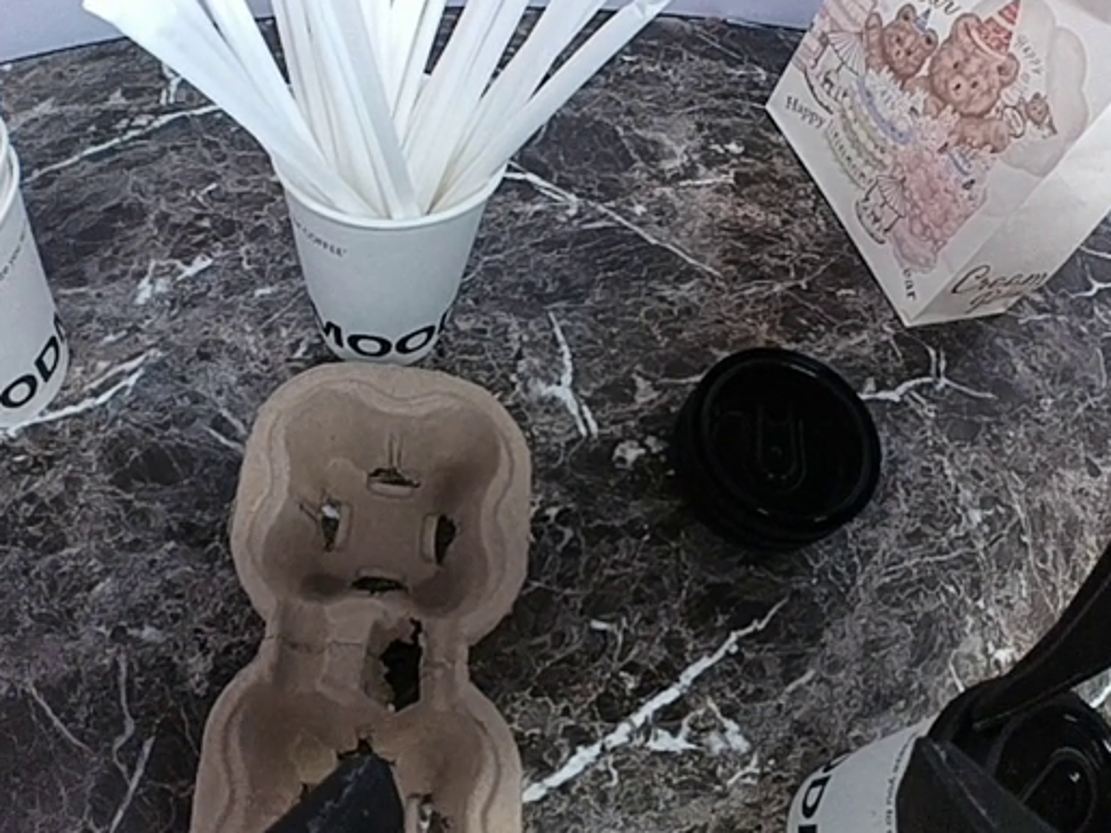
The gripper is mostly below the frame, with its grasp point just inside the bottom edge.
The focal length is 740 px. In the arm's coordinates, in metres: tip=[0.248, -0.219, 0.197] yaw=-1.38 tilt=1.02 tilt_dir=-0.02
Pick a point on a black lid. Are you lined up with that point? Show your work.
Black lid: at (775, 439)
Spot straight below the gripper: (507, 812)
Gap right in the image ≈ 0.114 m
Gap up in the image ≈ 0.161 m
Image right, in the arm's axes = (cos(yaw), sin(yaw)) = (cos(-1.38), sin(-1.38)) = (0.190, -0.982)
Image up, in the arm's axes = (-sin(yaw), cos(yaw)) = (0.982, 0.190)
Move = gap right × image right + gap up × image up = 0.114 × (0.190, -0.982) + 0.161 × (0.982, 0.190) = (0.180, -0.081) m
Target = tip + move = (0.248, -0.219) + (0.180, -0.081) = (0.428, -0.300) m
Distance to move = √(0.180² + (-0.081)²) = 0.197 m
Lined up (within 0.02 m)? 0.197 ≥ 0.02, so no
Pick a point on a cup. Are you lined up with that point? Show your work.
Cup: at (14, 335)
Spot straight below the gripper: (507, 812)
Gap right in the image ≈ -0.215 m
Gap up in the image ≈ 0.139 m
Image right, in the arm's axes = (cos(yaw), sin(yaw)) = (cos(-1.38), sin(-1.38)) = (0.190, -0.982)
Image up, in the arm's axes = (-sin(yaw), cos(yaw)) = (0.982, 0.190)
Move = gap right × image right + gap up × image up = -0.215 × (0.190, -0.982) + 0.139 × (0.982, 0.190) = (0.096, 0.238) m
Target = tip + move = (0.248, -0.219) + (0.096, 0.238) = (0.344, 0.019) m
Distance to move = √(0.096² + 0.238²) = 0.257 m
Lined up (within 0.02 m)? 0.257 ≥ 0.02, so no
